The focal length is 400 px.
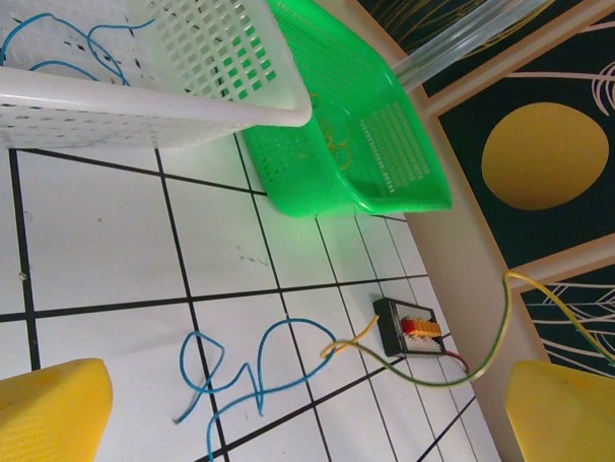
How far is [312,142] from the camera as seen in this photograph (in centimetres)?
32.5

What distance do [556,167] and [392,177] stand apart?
0.866 feet

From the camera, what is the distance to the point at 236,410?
0.27 m

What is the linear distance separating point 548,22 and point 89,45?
0.70m

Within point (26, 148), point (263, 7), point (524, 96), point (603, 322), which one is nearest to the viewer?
point (26, 148)

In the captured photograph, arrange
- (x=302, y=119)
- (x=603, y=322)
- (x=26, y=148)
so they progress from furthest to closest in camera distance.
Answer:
(x=603, y=322) → (x=302, y=119) → (x=26, y=148)

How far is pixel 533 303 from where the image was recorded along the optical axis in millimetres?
653

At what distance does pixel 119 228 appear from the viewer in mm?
260

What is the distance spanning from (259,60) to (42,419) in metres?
0.30

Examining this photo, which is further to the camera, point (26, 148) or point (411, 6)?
point (411, 6)

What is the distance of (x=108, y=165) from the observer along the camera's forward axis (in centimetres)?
27.2

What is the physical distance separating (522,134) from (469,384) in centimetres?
42.0

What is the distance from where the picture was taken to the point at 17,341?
0.626ft

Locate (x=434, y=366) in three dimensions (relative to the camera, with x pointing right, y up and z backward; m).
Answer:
(0.176, -0.187, -0.554)

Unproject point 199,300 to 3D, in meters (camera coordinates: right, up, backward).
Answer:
(-0.078, -0.050, -0.287)

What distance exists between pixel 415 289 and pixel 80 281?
0.49 metres

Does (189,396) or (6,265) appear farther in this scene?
(189,396)

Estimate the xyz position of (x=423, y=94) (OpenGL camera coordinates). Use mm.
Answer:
(225, 263, -779)

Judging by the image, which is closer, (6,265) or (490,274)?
(6,265)

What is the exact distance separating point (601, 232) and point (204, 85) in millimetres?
608

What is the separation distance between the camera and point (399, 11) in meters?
0.64

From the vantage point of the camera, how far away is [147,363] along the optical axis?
0.779 ft

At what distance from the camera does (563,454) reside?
0.08 metres
